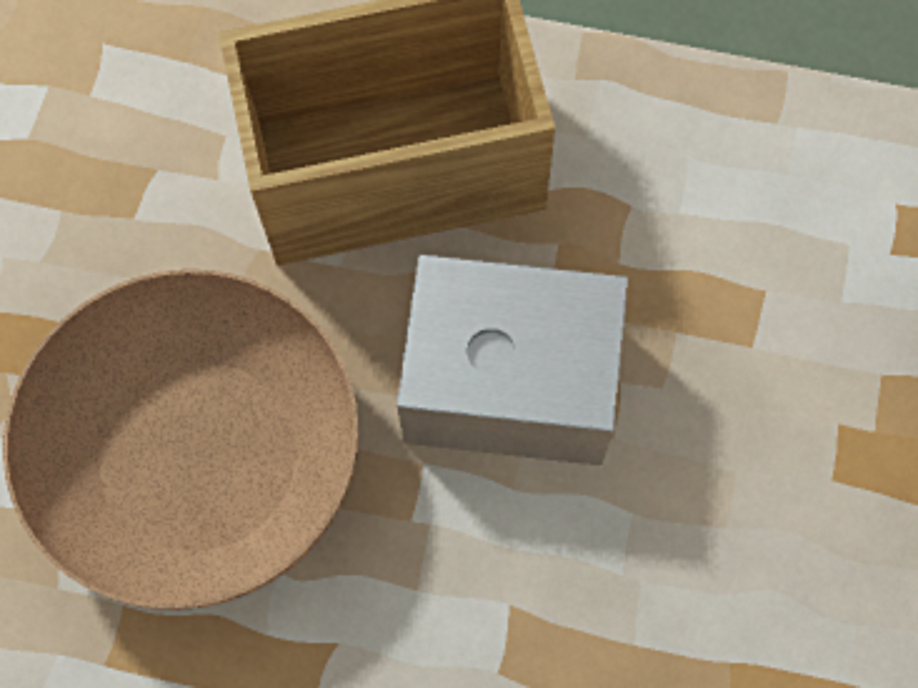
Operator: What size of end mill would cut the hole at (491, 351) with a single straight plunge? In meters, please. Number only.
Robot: 0.017
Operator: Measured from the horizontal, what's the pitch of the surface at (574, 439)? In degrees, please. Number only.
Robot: 89
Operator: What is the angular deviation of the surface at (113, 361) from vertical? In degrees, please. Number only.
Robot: 56
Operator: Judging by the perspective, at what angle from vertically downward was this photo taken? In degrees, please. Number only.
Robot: 21
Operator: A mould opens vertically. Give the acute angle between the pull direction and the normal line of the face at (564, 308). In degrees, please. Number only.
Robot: 0
